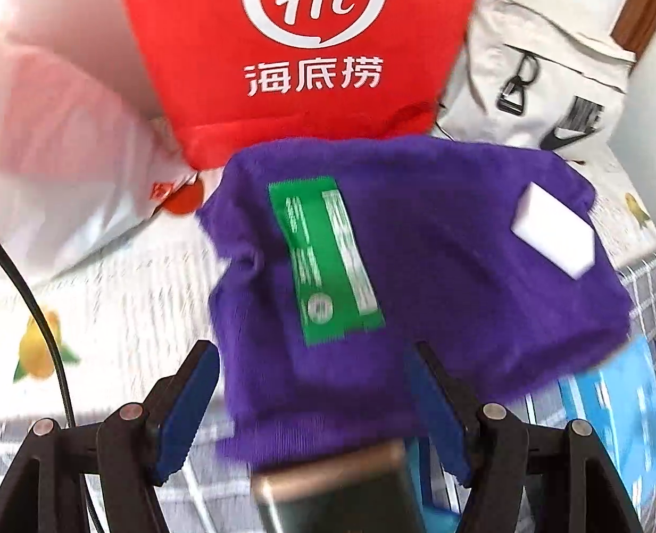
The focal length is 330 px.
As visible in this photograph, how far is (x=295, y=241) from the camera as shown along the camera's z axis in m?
0.237

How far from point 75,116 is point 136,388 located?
0.188 m

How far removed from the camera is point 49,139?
124 millimetres

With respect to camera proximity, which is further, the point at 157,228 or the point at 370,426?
the point at 157,228

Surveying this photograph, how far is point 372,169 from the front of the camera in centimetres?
26.2

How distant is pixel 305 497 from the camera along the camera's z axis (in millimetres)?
125

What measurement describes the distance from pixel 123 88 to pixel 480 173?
0.377 m

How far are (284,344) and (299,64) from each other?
0.187 meters

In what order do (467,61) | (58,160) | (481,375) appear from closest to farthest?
(58,160) → (481,375) → (467,61)

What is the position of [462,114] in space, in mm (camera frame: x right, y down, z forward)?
(132, -147, 274)

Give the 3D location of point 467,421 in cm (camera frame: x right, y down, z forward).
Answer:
(3.6, 3.9, 7.1)

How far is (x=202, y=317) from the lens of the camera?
0.218m

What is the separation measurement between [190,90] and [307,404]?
8.63 inches

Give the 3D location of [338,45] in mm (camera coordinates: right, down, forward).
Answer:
(8, -145, 179)

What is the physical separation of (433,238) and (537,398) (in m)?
0.161

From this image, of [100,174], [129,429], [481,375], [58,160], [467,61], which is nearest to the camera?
[129,429]

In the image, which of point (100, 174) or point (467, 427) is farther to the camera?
point (100, 174)

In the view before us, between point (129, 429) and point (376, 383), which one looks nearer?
point (129, 429)

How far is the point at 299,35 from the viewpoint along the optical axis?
0.167 meters

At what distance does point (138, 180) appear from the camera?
0.218 m

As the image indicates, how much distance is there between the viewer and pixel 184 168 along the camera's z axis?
262 mm

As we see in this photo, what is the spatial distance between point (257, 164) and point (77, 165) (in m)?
0.133

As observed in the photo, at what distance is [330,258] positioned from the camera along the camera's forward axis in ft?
0.772
